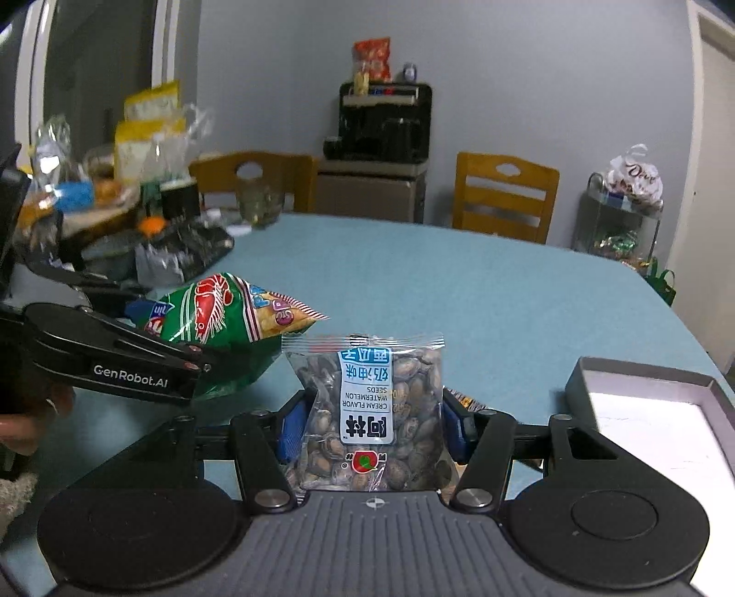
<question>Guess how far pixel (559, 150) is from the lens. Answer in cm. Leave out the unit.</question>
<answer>121</answer>
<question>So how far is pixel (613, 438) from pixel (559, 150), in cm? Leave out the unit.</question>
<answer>142</answer>
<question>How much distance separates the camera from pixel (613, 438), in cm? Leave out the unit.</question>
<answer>22</answer>
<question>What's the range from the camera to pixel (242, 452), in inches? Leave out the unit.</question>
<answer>3</answer>
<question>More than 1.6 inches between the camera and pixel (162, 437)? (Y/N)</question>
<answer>Y</answer>
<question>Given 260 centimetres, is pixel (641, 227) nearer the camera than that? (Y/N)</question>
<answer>Y</answer>
